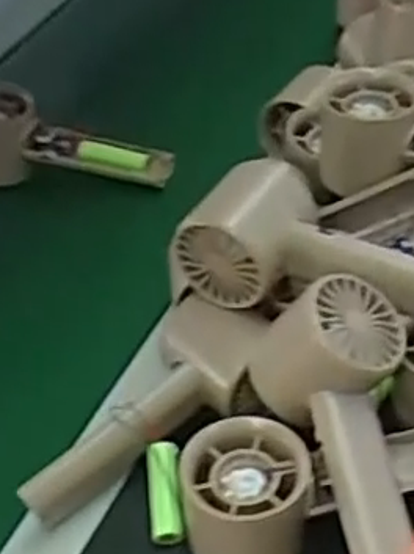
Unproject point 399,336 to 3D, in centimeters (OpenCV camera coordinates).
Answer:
(9.1, 2.8, 43.7)

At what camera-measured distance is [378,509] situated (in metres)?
0.398

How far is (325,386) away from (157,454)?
3.74 inches

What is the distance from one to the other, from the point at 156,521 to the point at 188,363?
0.279 ft

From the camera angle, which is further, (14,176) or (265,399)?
(14,176)

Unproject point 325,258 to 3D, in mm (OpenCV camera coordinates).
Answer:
(59, -9, 464)

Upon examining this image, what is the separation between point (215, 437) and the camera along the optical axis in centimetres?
42.6

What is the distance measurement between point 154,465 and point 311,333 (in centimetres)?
10.5

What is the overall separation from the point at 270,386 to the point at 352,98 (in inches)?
7.31

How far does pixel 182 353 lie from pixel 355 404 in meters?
0.110

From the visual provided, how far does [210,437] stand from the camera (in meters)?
0.426

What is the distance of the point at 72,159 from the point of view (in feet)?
2.314

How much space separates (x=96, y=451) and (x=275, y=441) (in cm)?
9.0

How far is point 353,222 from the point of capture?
1.737 ft

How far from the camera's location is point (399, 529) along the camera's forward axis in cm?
39.7

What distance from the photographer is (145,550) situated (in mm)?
448

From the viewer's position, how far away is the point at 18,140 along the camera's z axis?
70.9cm

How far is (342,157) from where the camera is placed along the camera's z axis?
0.510 meters

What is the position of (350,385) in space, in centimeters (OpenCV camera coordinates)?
(6.6, 5.0, 42.2)

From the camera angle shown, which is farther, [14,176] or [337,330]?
[14,176]

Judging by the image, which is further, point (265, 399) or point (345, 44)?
point (345, 44)
